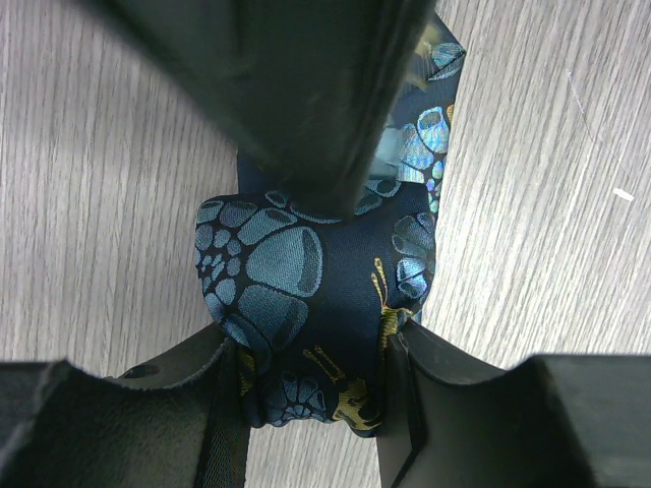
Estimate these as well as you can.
Depth to the coiled roll at (305, 294), please. (Unit: mm)
Around 91 millimeters
